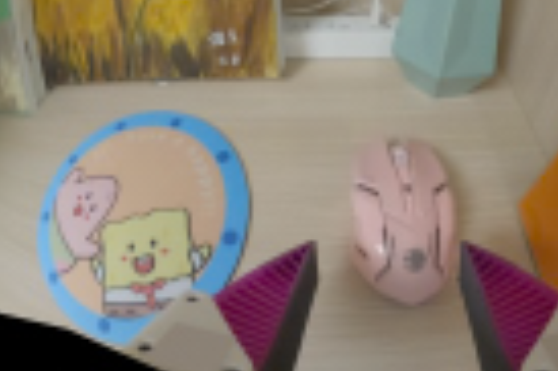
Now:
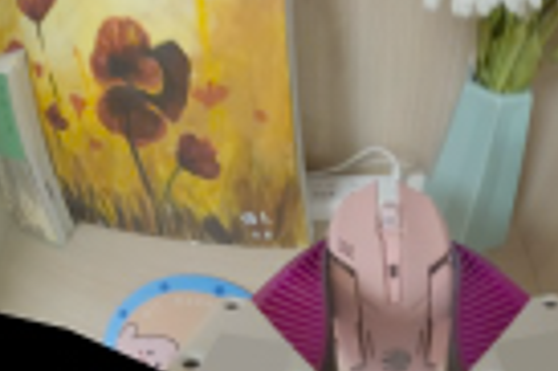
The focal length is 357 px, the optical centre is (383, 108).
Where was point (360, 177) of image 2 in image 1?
[340, 16]
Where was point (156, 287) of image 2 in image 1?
[112, 127]
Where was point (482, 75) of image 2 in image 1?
out of view
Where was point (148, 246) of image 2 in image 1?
[114, 93]
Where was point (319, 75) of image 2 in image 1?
out of view
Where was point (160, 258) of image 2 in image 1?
[124, 101]
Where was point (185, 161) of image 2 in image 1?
out of view
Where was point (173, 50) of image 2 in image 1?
out of view
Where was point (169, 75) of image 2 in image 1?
out of view
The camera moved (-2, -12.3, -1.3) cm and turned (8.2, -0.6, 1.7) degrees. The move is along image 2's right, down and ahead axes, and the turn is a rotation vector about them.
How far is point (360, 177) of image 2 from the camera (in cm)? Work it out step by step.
Match in image 1: (340, 16)
Lens distortion: small
With the camera's turn undone = (340, 16) rotated by (-8.2, 0.6, -1.7) degrees = (343, 70)
Shift in y = 70 - 177 = -107 px
Pixels from centre = 70 - 108 = -38 px
Depth = (focal length × move down - pixels from centre × move ahead) / shift = (357 × (-12.3) - (-38) × (-1.3)) / (-107) = (-4391.1 - 49.4) / (-107) = -4440.5 / (-107) = 41.5 cm
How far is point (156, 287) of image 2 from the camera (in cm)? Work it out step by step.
Match in image 1: (112, 127)
Lens distortion: too large to triangulate
Depth by eye ≈ 28.1 cm
